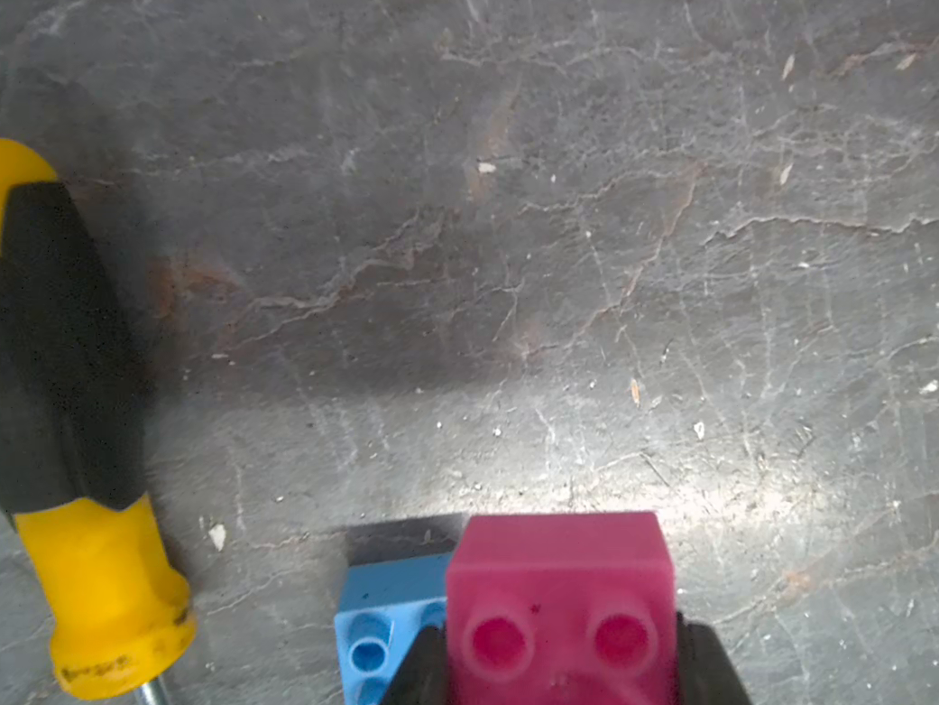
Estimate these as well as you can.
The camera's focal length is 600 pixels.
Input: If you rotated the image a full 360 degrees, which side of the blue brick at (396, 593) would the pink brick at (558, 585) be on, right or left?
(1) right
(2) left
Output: 1
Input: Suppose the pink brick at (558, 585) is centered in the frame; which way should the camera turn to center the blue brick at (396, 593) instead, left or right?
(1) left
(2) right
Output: 1
